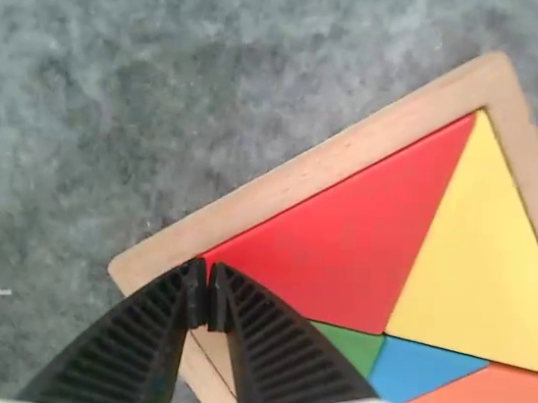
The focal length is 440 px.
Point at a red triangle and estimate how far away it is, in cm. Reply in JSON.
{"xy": [335, 256], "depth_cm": 13.6}
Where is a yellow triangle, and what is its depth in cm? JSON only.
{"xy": [470, 300], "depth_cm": 14.0}
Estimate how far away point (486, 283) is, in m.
0.139
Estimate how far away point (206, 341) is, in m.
0.148
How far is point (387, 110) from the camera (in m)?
0.125
